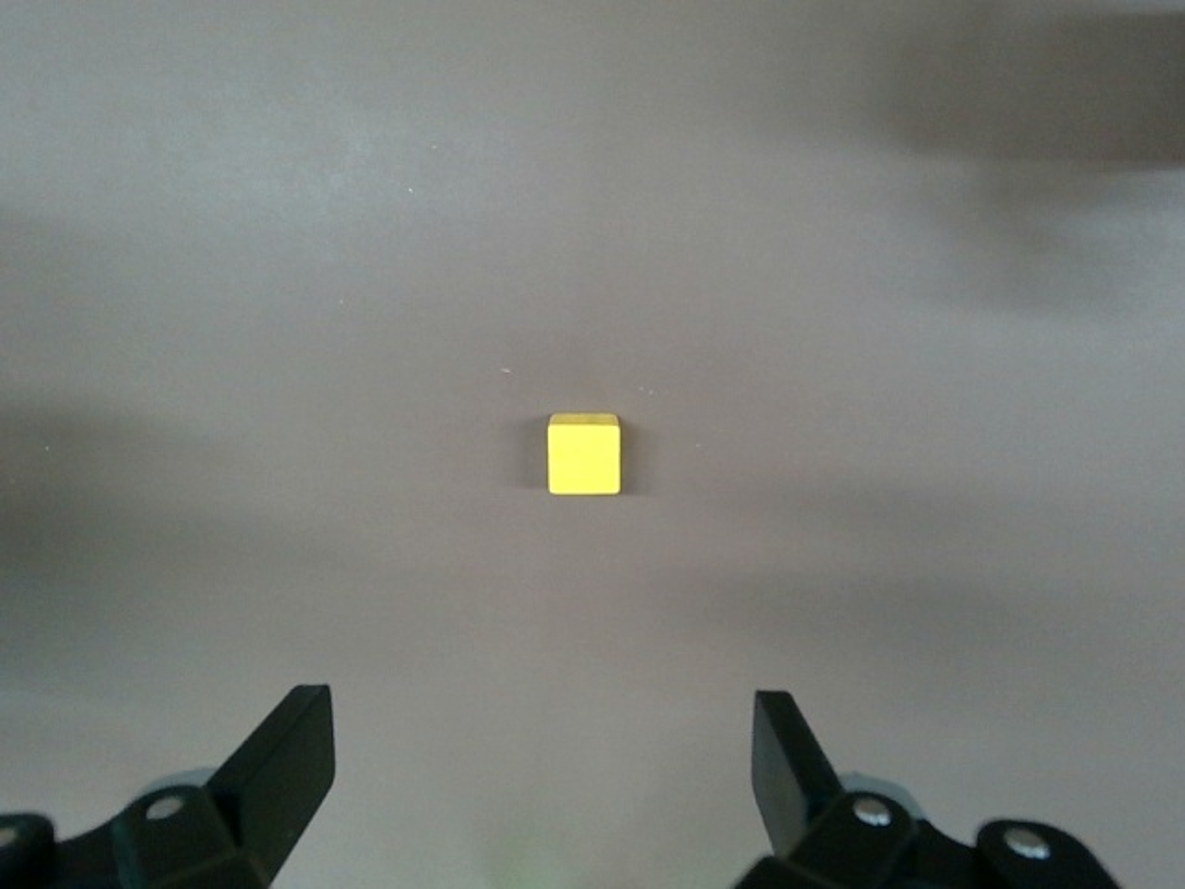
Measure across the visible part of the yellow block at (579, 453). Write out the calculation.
Actual span ≈ 4.8 cm
Endpoints: (548, 453), (619, 453)
Apparent span = 619 - 548 = 71 px
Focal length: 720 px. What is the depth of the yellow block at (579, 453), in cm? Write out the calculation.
Depth = focal length × actual span / apparent span = 720 × 4.8 / 71 = 48.7 cm
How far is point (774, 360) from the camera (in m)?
0.528
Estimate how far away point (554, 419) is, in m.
0.513
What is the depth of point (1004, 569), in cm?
55.6
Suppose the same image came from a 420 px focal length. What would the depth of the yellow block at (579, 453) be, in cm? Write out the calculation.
Depth = focal length × actual span / apparent span = 420 × 4.8 / 71 = 28.4 cm
